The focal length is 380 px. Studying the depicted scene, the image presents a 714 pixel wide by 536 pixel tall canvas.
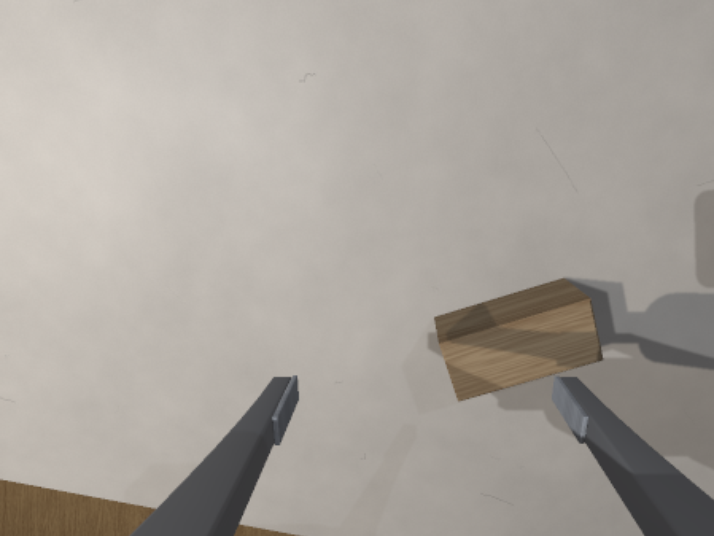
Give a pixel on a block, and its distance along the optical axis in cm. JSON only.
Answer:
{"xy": [519, 337], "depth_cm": 18.3}

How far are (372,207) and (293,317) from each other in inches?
3.17

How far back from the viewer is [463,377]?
0.192 metres

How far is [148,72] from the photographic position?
20.7 cm

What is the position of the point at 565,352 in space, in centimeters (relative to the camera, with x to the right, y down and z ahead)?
(10.7, 4.3, 18.2)

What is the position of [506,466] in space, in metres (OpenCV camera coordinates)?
(0.102, 0.134, 0.247)

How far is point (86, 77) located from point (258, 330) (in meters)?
0.154

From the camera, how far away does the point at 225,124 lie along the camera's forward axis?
8.21 inches

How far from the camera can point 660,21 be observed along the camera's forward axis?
166mm

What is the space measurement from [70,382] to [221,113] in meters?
0.190

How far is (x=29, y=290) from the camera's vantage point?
25.0 cm

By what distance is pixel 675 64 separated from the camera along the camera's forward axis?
17.0 cm

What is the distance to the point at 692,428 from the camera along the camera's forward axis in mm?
223

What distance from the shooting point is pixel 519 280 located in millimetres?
211
